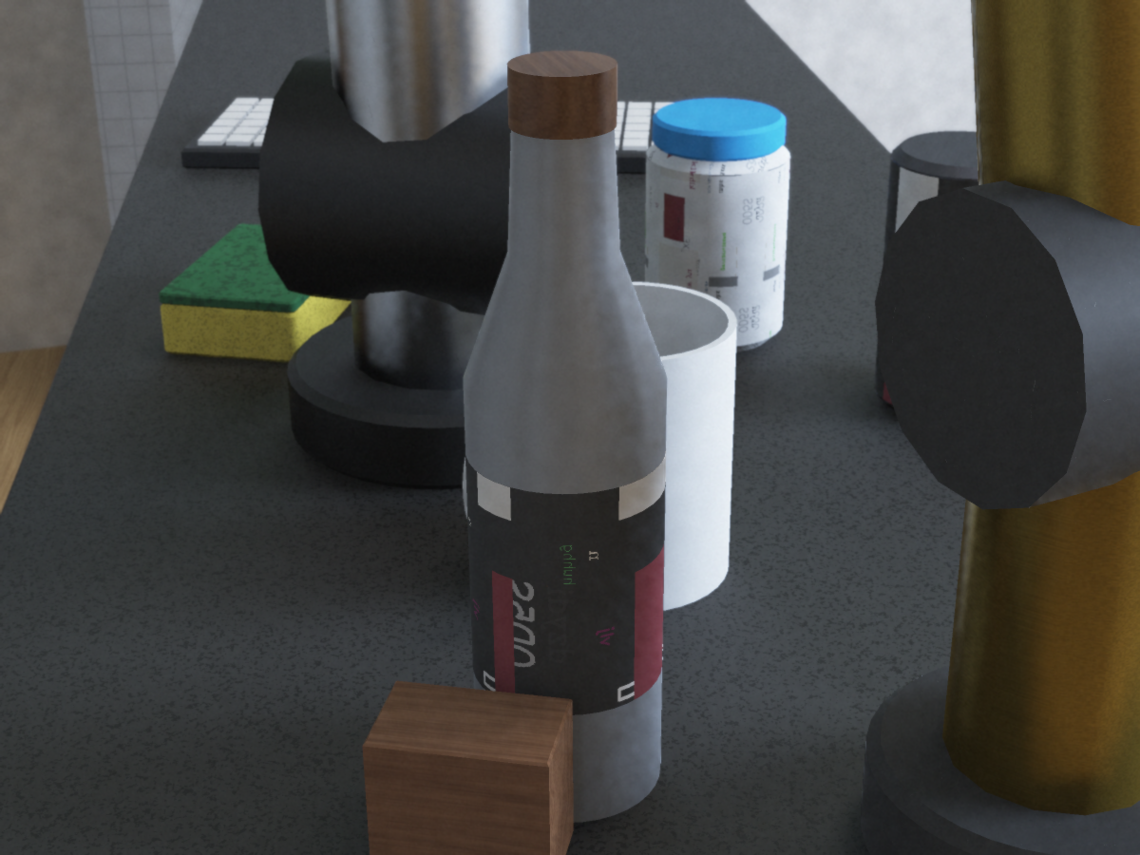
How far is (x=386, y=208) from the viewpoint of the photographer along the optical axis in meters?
0.724

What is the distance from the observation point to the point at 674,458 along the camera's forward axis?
2.106ft

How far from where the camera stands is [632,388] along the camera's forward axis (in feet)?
1.641

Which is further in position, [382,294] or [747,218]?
[747,218]

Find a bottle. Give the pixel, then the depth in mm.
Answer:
(569, 444), 497 mm

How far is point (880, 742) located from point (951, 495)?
0.240m

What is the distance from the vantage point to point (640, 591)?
20.80 inches

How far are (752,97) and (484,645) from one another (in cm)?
88.3

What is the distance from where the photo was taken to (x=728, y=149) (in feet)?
2.773

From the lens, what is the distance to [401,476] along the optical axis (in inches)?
29.70

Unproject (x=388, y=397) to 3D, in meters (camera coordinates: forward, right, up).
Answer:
(0.762, -0.078, 0.013)

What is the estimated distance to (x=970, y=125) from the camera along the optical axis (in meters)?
3.554

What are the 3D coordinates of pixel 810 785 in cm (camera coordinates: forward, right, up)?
(56.9, 7.7, -11.5)

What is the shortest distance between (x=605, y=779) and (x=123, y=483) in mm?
311

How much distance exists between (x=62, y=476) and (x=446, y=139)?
0.227 m

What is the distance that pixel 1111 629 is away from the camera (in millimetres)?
472

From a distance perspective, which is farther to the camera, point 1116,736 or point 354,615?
point 354,615

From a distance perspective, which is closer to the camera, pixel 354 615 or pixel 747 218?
pixel 354 615

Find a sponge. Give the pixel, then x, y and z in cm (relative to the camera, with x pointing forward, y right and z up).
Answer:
(239, 305), at (87.6, -16.3, 6.0)
